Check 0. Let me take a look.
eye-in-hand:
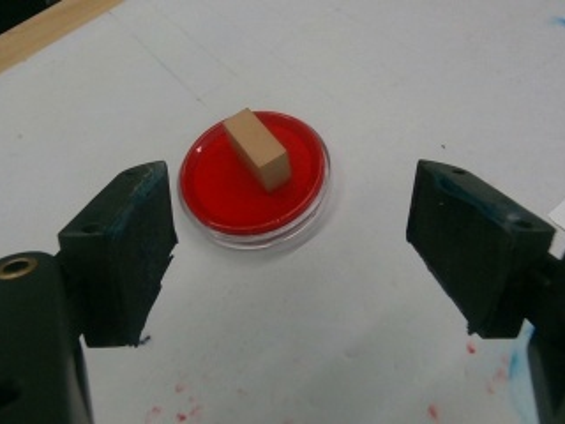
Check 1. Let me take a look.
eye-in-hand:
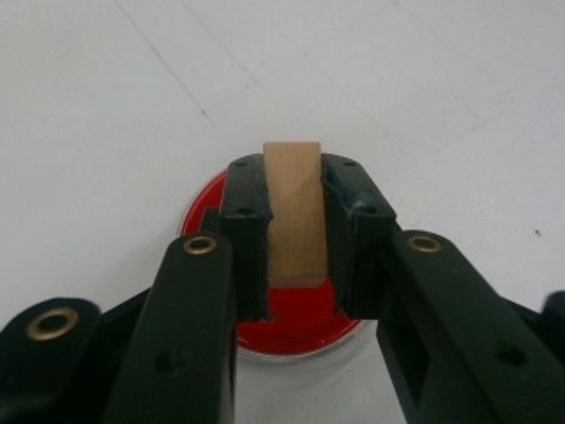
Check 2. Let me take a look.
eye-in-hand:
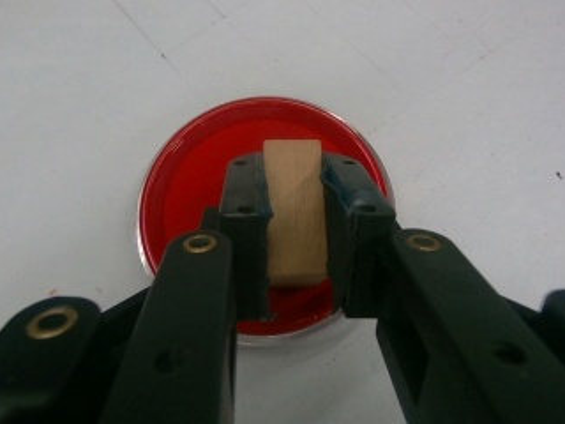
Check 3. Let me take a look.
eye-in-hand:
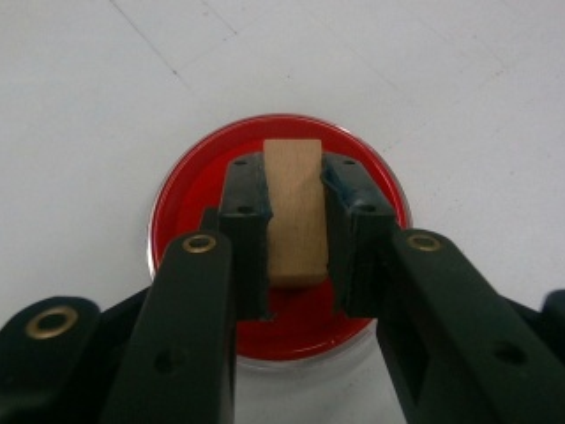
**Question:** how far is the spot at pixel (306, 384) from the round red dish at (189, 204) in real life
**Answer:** 6.5 cm

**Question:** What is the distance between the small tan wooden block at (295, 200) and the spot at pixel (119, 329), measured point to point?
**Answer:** 5.4 cm

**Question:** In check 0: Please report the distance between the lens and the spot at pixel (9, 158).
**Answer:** 25.6 cm

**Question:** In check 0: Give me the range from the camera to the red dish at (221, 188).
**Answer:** 19.9 cm

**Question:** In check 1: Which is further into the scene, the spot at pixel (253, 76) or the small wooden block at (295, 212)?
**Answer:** The spot at pixel (253, 76)

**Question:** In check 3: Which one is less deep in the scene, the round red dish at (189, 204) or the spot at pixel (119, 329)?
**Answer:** The spot at pixel (119, 329)

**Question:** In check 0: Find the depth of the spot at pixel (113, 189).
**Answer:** 9.1 cm

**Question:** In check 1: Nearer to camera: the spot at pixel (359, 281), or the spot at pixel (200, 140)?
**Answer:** The spot at pixel (359, 281)

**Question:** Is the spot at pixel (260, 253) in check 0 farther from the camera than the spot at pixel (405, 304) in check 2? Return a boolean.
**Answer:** True

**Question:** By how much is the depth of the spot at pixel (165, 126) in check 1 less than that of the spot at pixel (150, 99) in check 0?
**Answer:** 8.2 cm

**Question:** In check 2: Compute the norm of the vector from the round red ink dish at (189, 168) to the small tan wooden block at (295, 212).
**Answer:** 4.3 cm

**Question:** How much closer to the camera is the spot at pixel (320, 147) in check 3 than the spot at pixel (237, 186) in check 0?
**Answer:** 9.0 cm

